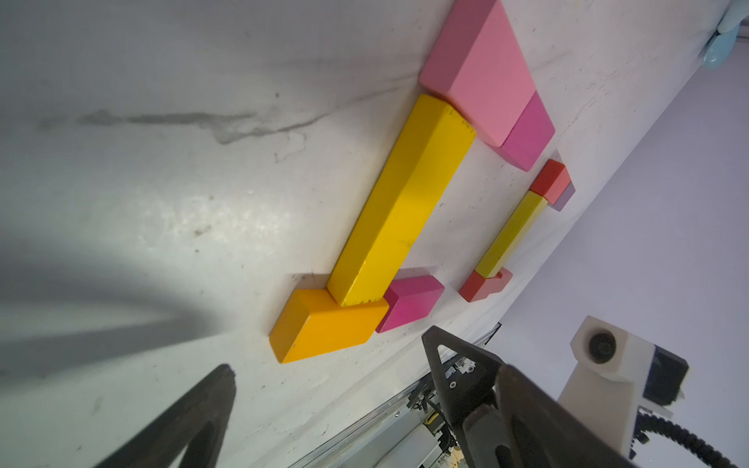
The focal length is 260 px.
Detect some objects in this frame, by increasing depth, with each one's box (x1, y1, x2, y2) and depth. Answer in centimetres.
1. pink block: [419, 0, 536, 147], 8.9 cm
2. yellow block: [327, 94, 475, 306], 9.8 cm
3. yellow block: [270, 289, 389, 363], 11.3 cm
4. pink block: [492, 92, 555, 172], 14.8 cm
5. pink block: [376, 275, 445, 333], 16.8 cm
6. orange block: [530, 160, 571, 205], 23.5 cm
7. yellow block: [476, 191, 548, 278], 25.0 cm
8. red block: [459, 268, 513, 302], 27.5 cm

